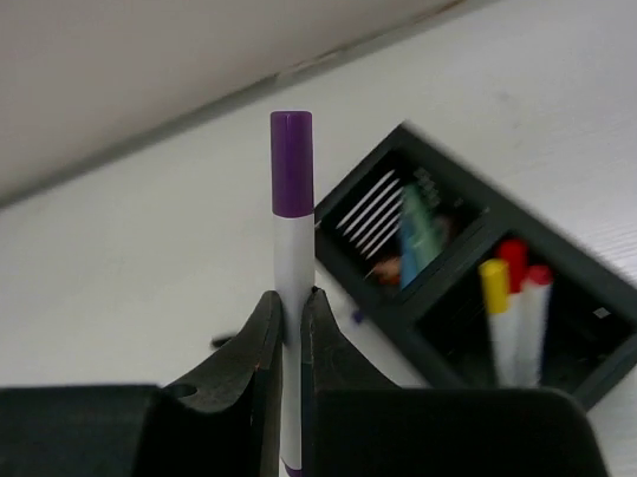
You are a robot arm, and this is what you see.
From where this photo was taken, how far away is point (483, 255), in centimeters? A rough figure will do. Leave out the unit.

25

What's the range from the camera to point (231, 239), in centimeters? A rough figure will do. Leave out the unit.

50

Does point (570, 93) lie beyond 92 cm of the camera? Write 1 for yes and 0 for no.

0

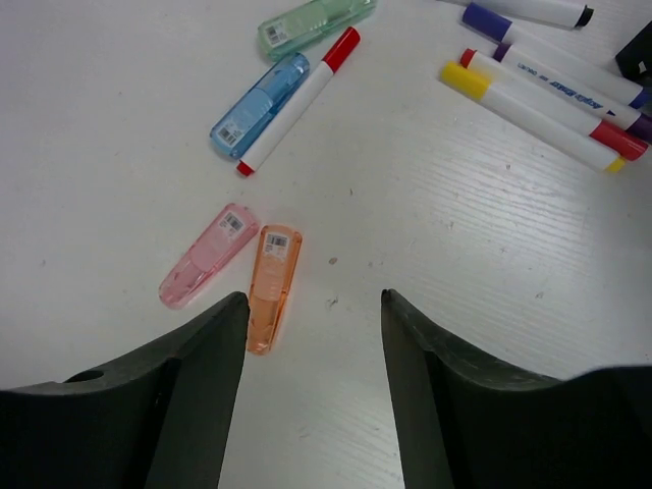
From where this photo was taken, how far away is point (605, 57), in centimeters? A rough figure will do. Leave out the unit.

25

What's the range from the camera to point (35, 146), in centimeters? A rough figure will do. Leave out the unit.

31

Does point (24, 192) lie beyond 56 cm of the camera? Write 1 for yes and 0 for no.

0

